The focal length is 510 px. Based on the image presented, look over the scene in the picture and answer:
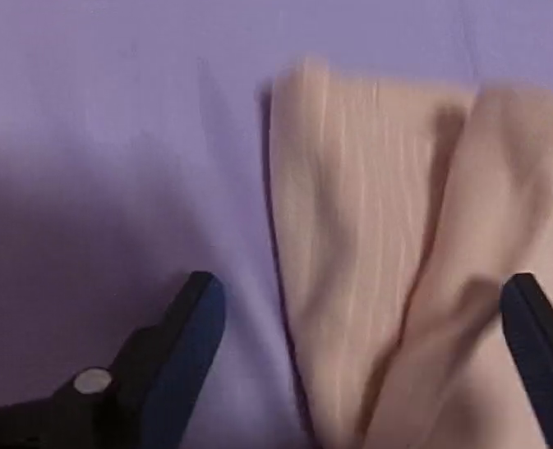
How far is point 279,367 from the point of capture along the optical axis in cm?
13.2

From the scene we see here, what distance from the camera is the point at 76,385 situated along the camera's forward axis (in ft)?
0.260

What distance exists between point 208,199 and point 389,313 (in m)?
0.058

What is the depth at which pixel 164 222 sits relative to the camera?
5.25 inches

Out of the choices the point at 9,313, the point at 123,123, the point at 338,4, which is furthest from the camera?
the point at 338,4

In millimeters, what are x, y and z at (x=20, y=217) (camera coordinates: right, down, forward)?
(-67, 0, 119)

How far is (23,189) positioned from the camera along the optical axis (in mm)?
122

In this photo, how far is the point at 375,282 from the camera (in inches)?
5.28

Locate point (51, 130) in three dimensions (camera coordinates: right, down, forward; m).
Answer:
(-0.063, -0.023, 0.129)

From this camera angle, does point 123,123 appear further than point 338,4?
No

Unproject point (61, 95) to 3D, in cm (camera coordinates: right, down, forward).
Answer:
(-6.3, -3.4, 13.2)

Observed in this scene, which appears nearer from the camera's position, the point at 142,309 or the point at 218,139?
the point at 142,309

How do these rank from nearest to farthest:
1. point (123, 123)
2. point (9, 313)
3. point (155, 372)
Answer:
point (155, 372)
point (9, 313)
point (123, 123)

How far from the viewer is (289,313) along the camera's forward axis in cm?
13.4

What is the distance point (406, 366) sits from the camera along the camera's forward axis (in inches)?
4.93

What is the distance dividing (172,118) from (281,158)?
3.4 centimetres

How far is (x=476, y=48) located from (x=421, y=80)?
46 millimetres

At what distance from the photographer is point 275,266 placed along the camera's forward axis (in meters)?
0.140

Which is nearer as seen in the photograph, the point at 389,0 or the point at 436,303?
the point at 436,303

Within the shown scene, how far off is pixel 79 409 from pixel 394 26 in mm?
178

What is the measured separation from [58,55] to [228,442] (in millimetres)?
116

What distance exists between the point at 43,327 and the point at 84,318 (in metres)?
0.011

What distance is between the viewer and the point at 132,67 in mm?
143
